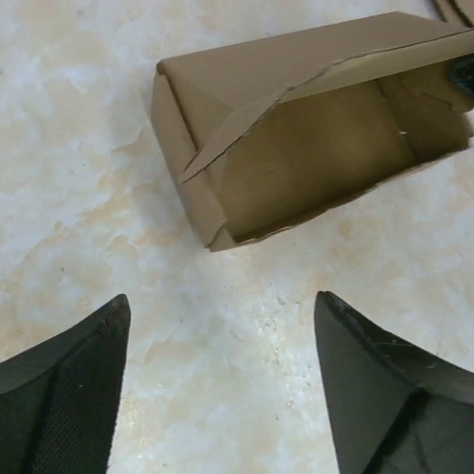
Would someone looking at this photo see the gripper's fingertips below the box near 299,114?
yes
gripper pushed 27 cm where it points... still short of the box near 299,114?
no
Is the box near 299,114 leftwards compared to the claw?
no
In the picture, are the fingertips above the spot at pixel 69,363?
yes
